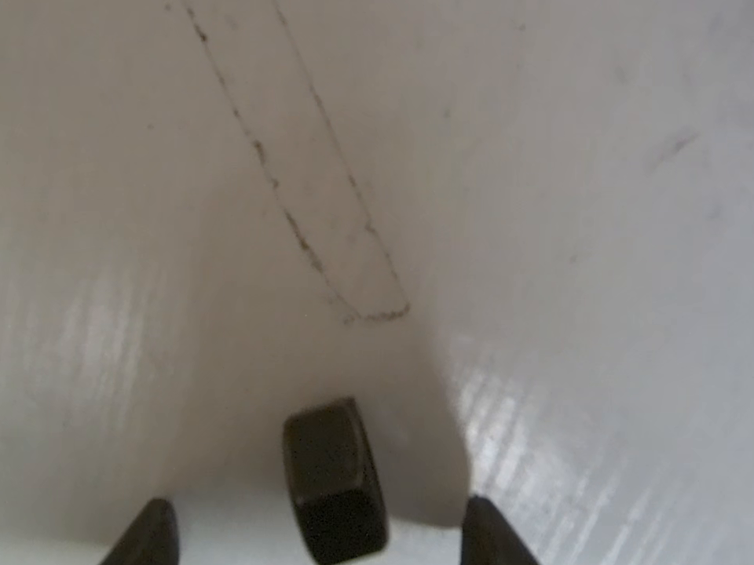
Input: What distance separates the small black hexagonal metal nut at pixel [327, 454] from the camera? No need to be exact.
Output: 3 in
